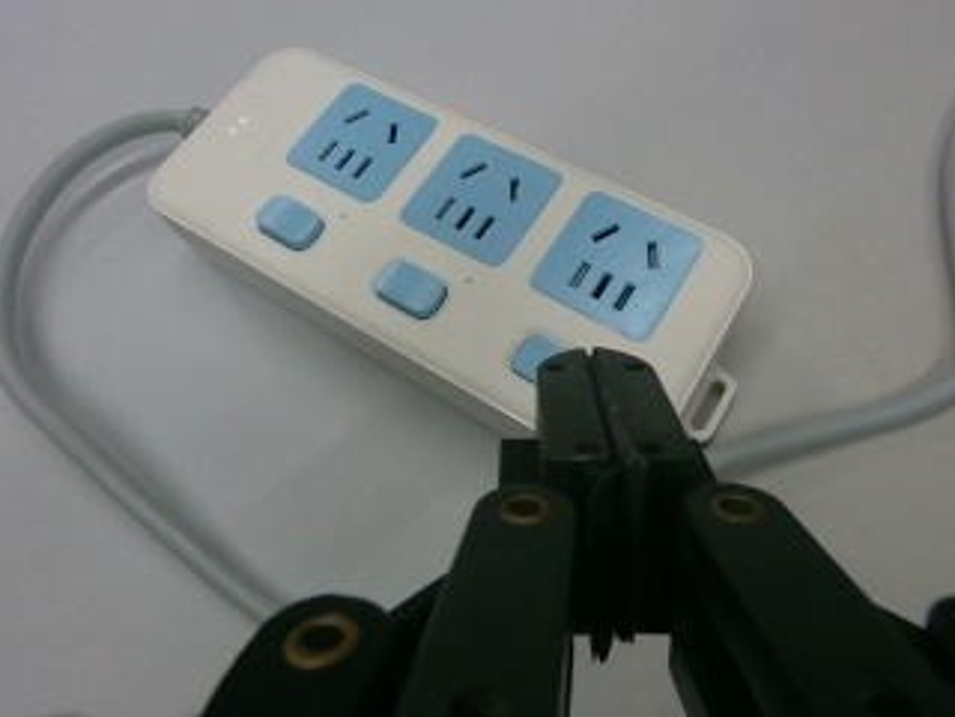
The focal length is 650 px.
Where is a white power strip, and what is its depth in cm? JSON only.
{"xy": [470, 258], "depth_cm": 16.8}
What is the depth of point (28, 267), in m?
0.212
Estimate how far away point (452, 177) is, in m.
0.179
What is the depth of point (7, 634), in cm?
16.7
